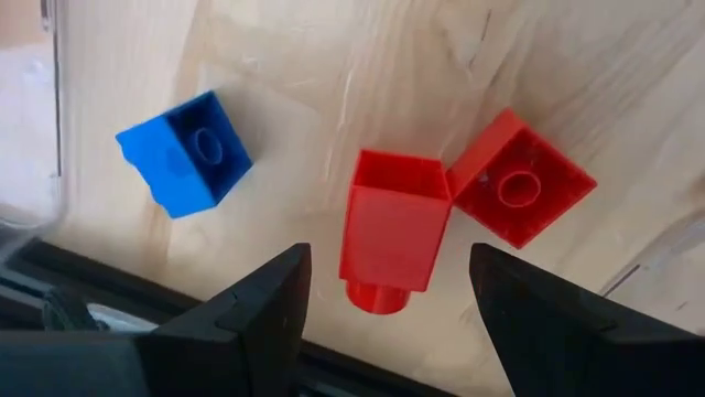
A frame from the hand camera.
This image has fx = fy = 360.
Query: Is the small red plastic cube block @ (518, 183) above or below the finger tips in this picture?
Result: In the picture, the small red plastic cube block @ (518, 183) is above the finger tips.
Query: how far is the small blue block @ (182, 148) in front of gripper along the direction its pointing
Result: The small blue block @ (182, 148) is 0.011 m ahead.
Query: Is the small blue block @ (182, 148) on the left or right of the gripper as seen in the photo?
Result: The answer is left.
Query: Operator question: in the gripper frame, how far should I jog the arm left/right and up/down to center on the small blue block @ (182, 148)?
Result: To center the small blue block @ (182, 148) on the tool axis, the gripper moves 0.063 m left and 0.034 m up.
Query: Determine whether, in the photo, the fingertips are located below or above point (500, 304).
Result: In the photo, the fingertips are above point (500, 304).
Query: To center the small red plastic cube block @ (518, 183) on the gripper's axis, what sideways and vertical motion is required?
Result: The alignment correction needed for the small red plastic cube block @ (518, 183) in the gripper's own frame is 0.041 m right and 0.022 m up.
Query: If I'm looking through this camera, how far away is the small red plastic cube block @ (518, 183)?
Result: Its depth is about 0.113 m.
